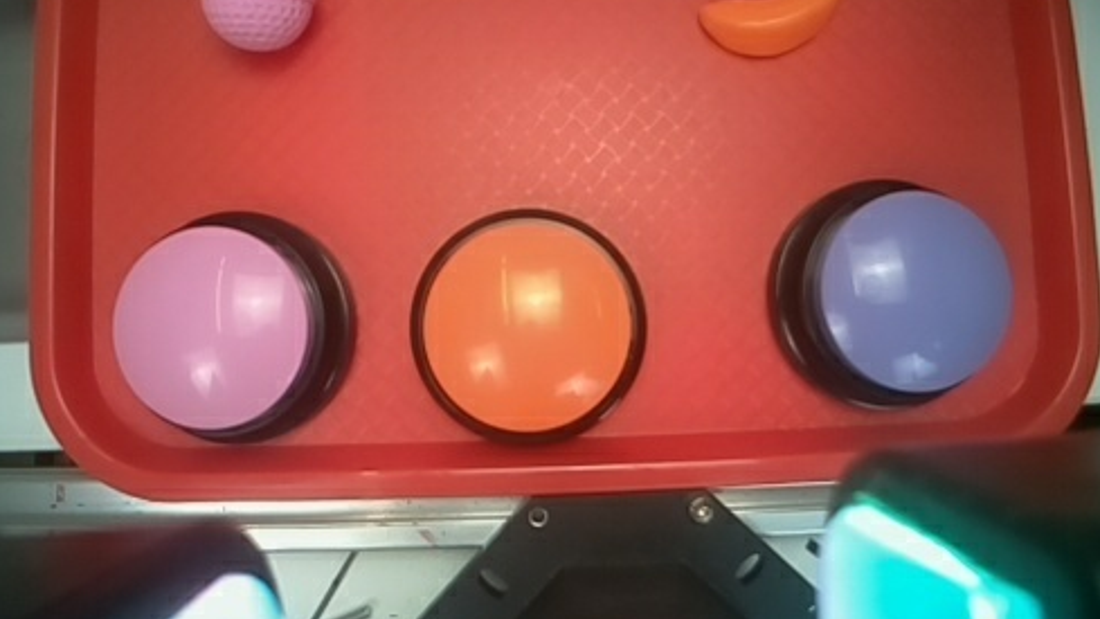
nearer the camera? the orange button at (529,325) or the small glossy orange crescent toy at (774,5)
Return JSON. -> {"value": "orange button"}
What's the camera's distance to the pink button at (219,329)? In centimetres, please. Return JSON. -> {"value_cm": 25.1}
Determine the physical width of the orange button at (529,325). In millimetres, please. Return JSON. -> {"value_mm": 82}
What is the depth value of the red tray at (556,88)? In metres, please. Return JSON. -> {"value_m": 0.302}
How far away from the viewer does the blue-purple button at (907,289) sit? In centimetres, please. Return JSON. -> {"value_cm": 26.3}
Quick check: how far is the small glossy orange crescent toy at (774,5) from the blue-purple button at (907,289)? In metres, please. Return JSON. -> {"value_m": 0.125}
